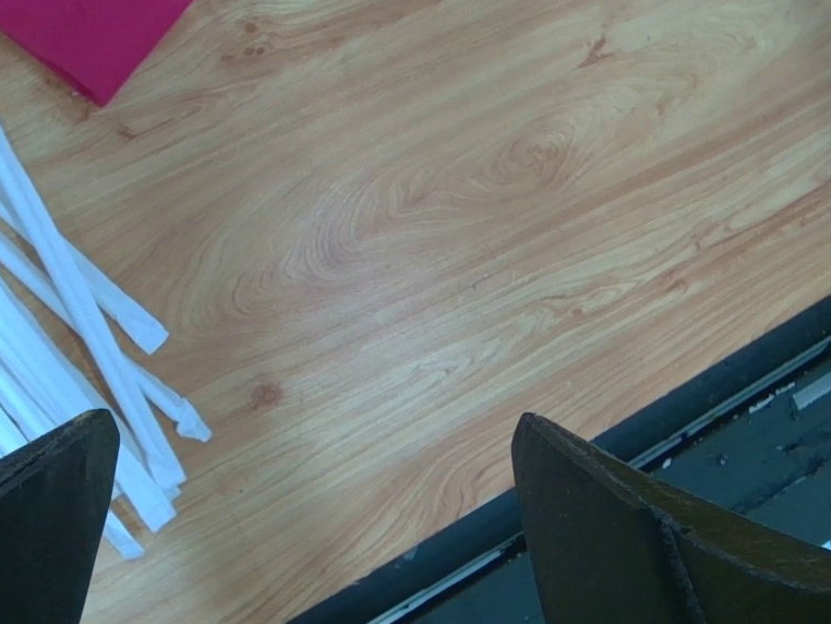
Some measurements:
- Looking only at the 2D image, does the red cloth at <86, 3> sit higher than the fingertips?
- Yes.
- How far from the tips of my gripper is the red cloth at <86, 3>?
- 243 mm.
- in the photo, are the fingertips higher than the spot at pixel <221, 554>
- Yes.
